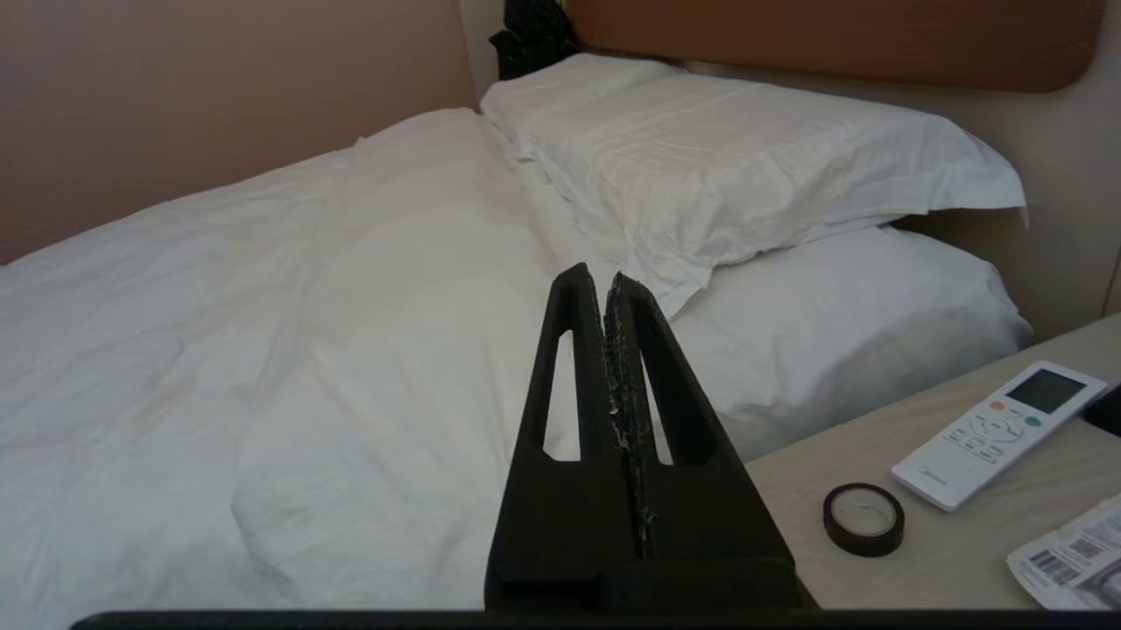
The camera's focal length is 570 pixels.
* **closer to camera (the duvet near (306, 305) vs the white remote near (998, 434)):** white remote
